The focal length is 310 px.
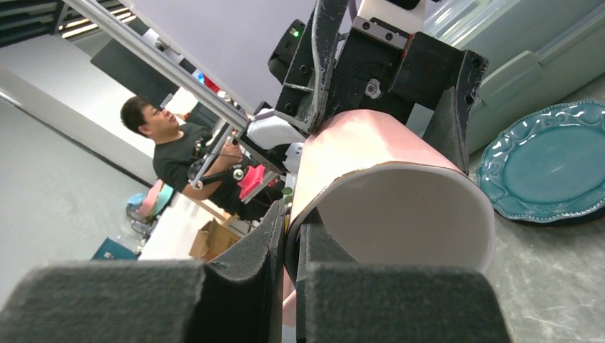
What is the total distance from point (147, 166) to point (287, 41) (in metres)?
3.37

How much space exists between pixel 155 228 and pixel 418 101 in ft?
9.71

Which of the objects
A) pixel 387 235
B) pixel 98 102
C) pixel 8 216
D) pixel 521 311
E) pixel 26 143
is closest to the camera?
pixel 387 235

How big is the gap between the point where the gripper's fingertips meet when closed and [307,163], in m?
0.02

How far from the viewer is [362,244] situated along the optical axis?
162 millimetres

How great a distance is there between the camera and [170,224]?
2815 mm

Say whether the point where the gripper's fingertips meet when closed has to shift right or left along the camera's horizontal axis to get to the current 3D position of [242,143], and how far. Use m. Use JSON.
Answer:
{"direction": "left", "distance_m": 0.119}

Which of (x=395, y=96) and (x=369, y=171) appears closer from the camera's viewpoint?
(x=369, y=171)

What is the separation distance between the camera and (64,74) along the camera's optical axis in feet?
10.36

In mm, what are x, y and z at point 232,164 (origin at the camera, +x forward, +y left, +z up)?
(1565, 380, 27)

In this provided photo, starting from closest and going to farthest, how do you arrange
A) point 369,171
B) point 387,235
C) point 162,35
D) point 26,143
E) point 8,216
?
point 369,171
point 387,235
point 162,35
point 8,216
point 26,143

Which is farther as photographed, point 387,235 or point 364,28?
point 364,28

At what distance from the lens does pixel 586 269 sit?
0.37 meters

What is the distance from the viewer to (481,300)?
0.101 feet

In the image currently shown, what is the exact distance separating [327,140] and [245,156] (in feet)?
4.64

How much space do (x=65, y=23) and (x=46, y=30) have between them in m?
0.29

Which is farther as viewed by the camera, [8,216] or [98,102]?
[98,102]

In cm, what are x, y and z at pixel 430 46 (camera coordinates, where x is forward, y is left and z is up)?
(24.2, -9.6, 9.7)

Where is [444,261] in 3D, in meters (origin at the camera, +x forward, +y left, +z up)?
(0.142, -0.063, -0.042)

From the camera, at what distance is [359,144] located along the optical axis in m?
0.13

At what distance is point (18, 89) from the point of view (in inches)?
112.53

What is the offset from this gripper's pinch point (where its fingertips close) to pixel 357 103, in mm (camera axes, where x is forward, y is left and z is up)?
(96, -45, 71)

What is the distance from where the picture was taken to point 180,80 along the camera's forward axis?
2.397 ft

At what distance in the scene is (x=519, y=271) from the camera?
1.390ft

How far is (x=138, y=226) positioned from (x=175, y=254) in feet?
1.57

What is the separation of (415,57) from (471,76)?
1.72 inches

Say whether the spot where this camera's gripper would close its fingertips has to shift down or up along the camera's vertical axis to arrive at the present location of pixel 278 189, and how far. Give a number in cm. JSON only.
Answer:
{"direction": "down", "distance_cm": 7.3}
